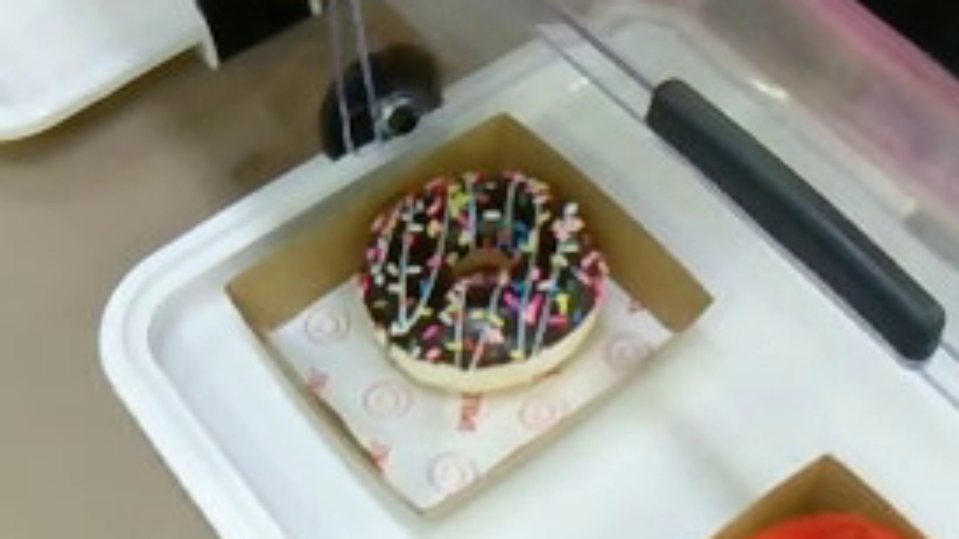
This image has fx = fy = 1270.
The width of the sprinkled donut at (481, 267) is 8.9 cm.
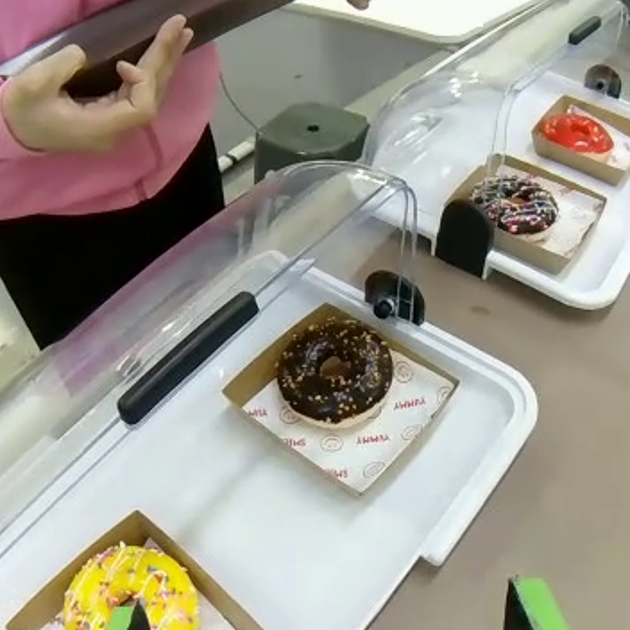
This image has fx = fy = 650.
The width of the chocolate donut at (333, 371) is 9.0 cm.
